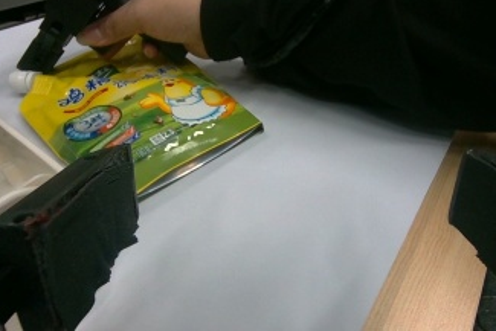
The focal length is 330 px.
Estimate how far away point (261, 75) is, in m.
0.339
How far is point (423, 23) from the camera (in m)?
0.227
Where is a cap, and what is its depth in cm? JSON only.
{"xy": [22, 81], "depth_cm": 29.4}
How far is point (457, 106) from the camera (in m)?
0.250
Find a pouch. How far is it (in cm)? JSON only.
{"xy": [145, 110], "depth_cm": 25.3}
